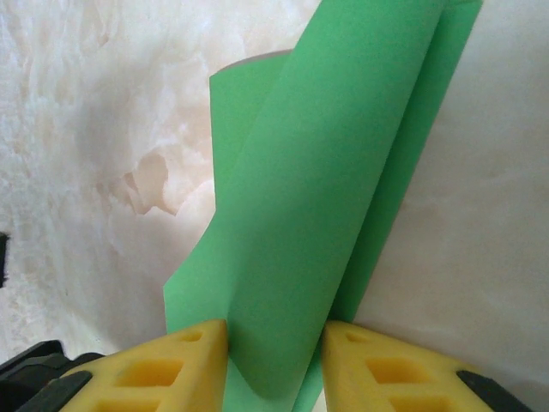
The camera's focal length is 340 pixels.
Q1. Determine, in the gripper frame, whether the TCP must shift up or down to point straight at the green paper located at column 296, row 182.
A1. up

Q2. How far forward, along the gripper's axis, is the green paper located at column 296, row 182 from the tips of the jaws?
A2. 0.5 cm

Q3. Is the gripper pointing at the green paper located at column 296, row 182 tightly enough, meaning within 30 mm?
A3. no

